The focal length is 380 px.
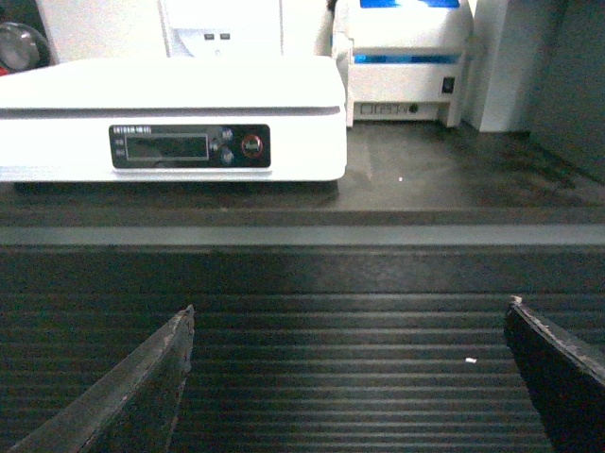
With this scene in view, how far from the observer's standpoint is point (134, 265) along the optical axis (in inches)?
13.37

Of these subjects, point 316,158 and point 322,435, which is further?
point 322,435

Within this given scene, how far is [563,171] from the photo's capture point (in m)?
0.394

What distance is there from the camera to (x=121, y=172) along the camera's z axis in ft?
1.063

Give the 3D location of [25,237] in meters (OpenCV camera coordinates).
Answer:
(-0.251, 0.001, 0.335)

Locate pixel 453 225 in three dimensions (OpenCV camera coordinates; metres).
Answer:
(0.124, -0.009, 0.327)

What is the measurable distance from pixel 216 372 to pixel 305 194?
21.1 cm

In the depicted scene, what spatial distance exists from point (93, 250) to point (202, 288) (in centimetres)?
10.1

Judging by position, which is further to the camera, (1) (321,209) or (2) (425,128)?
(2) (425,128)

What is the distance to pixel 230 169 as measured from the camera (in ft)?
1.046

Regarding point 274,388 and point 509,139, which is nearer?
point 274,388

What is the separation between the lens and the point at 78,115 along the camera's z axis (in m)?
0.314

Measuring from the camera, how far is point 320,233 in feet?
1.085

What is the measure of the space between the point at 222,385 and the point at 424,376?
0.712 feet

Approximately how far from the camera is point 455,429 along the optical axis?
0.442 metres

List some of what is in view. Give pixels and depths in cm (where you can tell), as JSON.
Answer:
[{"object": "white-and-blue printer", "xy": [406, 56], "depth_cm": 50.1}, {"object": "black checkout counter", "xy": [426, 179], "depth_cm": 37.5}, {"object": "white scale", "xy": [170, 95]}]

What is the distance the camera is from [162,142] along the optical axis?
312mm

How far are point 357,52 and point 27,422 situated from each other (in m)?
0.600
